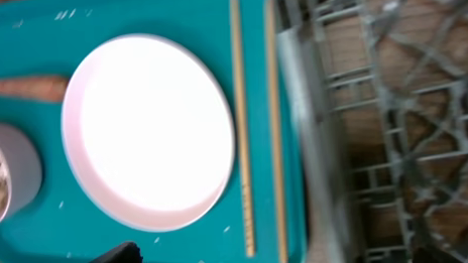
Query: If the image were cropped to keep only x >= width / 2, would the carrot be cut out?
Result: yes
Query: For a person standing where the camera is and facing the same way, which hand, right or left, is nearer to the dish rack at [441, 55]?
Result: right
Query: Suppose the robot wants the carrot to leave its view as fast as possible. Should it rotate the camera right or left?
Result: right
